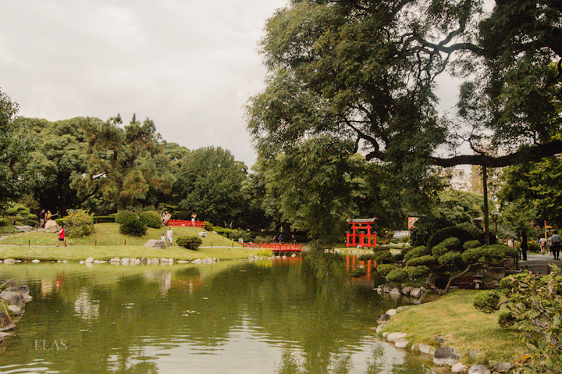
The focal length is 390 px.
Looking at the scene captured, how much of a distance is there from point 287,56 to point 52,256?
20031 mm

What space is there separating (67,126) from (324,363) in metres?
43.9

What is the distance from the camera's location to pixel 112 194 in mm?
34219

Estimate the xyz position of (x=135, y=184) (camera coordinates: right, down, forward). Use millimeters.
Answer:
(-12762, -205, 34531)

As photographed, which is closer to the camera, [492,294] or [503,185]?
[492,294]

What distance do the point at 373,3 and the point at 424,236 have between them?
13879 mm

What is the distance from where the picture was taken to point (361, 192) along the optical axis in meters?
42.4

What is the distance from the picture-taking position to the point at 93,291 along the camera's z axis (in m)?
14.1

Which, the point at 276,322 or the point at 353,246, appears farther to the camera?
the point at 353,246

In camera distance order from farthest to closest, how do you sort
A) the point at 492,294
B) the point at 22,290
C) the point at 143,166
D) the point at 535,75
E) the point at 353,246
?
the point at 353,246 → the point at 143,166 → the point at 22,290 → the point at 535,75 → the point at 492,294

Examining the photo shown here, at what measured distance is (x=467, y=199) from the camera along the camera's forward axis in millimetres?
48000

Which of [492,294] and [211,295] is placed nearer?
[492,294]

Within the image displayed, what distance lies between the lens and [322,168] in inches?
444

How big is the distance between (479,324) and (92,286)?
1337cm

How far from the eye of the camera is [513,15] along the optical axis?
10.2 m

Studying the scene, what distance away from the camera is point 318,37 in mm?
12672

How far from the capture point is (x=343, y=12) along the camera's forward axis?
41.7 feet

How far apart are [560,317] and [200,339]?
22.0 feet

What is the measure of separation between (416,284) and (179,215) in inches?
1550

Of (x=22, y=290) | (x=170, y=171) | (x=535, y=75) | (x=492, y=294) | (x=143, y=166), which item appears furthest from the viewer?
(x=170, y=171)

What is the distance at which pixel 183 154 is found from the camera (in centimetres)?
6575

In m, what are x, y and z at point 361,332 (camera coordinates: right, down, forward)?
(1.99, 3.57, 9.68)

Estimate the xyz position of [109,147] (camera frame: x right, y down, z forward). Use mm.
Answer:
(-15279, -3480, 35125)
